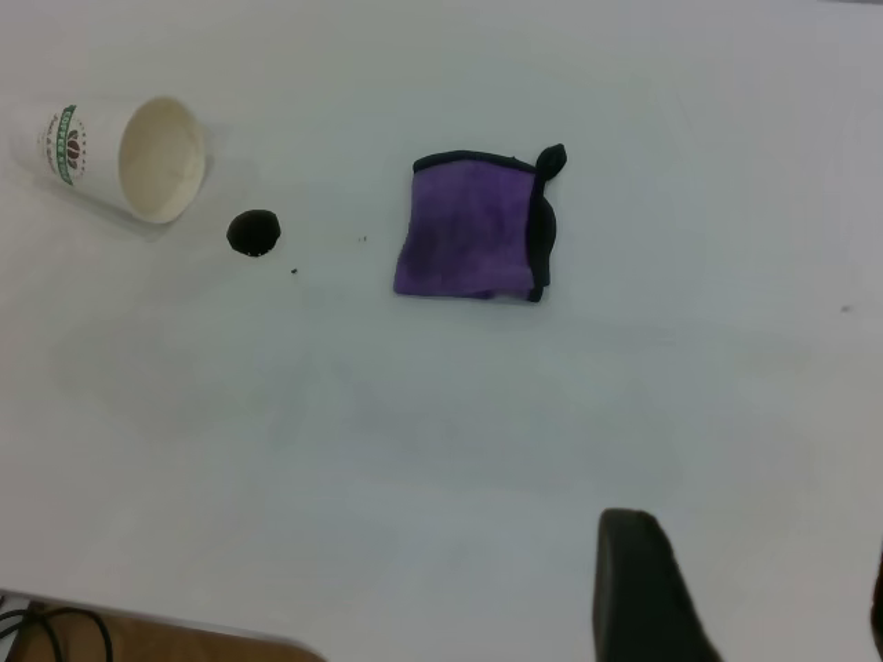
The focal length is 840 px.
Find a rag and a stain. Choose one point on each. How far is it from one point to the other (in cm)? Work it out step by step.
Rag: at (469, 228), depth ≈ 58.5 cm
Stain: at (255, 229), depth ≈ 61.2 cm
Difference in the image plane ≈ 15.5 cm
Depth difference = 61.2 - 58.5 = 2.7 cm
Distance = √(difference in the image plane² + depth difference²) = √(15.5² + 2.7²) = 15.7 cm
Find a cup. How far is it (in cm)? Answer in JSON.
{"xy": [131, 157], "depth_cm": 59.4}
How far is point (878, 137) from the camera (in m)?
0.63
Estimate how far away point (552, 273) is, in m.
0.58
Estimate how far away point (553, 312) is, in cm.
56.3
